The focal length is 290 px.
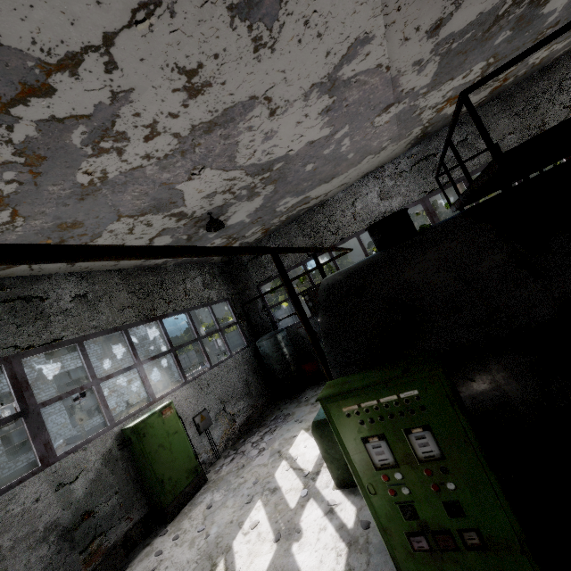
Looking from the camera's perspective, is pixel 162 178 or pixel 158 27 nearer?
pixel 158 27

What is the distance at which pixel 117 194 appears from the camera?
5.55m

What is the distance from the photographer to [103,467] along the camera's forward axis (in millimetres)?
6660

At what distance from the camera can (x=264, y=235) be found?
12.9 meters

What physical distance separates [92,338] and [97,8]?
285 inches

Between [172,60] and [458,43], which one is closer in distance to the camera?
[172,60]

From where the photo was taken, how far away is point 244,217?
382 inches

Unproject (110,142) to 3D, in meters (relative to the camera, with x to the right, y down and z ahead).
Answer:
(-2.65, -2.16, 4.31)

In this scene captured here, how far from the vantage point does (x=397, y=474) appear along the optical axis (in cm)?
292

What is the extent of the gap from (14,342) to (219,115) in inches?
256

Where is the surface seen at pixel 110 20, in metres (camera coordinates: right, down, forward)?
(-1.77, -2.67, 2.89)

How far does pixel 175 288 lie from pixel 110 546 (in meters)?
7.23

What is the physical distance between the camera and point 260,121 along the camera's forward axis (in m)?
5.38

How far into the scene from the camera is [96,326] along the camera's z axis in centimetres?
786

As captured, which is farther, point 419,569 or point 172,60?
point 172,60

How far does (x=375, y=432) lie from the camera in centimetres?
297

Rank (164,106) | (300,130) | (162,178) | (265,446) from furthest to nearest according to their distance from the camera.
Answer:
(265,446) → (300,130) → (162,178) → (164,106)

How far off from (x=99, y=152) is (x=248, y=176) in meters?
3.44

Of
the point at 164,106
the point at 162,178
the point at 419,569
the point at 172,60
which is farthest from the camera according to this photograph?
the point at 162,178

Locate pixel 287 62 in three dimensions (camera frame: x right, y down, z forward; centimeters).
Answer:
(3, -340, 434)

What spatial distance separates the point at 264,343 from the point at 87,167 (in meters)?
9.22

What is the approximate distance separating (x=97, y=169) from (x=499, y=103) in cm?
1181

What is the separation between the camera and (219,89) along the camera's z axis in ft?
14.0
